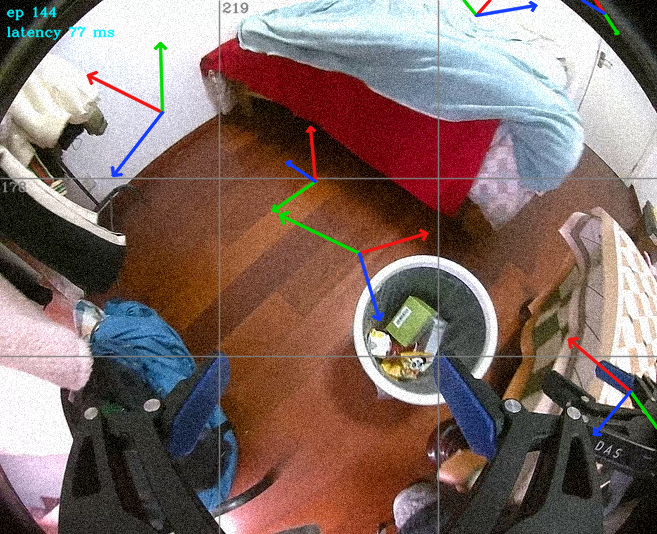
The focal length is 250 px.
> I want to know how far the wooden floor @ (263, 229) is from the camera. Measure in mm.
Estimated at 819 millimetres.
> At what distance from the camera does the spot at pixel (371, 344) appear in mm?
About 479 millimetres.
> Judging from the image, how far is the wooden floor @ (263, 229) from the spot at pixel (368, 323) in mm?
Roughly 531 millimetres in a straight line.
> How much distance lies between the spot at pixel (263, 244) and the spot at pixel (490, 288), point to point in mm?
I get 742 millimetres.
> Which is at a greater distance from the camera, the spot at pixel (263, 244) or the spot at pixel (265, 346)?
The spot at pixel (263, 244) is further away.
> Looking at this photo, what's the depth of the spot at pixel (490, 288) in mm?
It's 669 millimetres away.
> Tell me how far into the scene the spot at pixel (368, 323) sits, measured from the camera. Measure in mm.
Somewhere near 455 millimetres.
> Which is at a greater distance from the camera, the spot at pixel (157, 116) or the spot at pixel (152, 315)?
The spot at pixel (157, 116) is the farther one.
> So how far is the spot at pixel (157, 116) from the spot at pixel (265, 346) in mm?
The distance is about 1303 millimetres.
